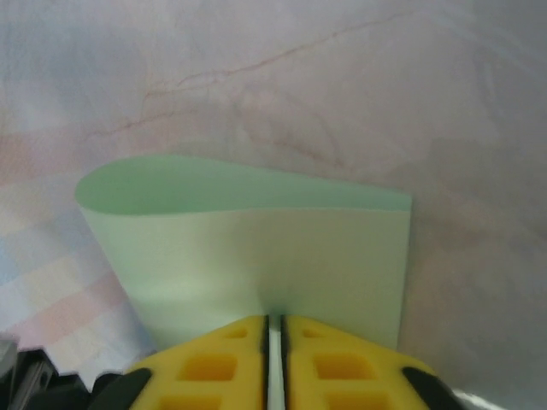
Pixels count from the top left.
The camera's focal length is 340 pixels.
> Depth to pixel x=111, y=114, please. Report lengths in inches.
approx. 4.5 inches
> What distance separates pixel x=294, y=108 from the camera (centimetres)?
approx. 7.1 centimetres
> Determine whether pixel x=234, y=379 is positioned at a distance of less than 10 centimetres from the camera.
yes
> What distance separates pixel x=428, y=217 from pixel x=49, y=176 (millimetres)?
approx. 175 millimetres
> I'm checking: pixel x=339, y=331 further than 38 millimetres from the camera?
yes
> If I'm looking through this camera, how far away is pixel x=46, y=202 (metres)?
approx. 0.184 metres
